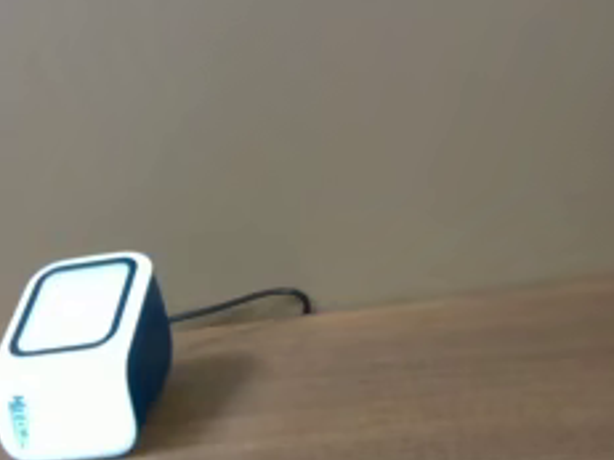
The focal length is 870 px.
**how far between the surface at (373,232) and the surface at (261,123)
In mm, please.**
109

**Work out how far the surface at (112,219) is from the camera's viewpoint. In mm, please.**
649

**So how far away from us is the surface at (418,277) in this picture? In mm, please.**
629

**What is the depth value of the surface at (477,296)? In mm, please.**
614

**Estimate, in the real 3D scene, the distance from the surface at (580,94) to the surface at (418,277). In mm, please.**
169

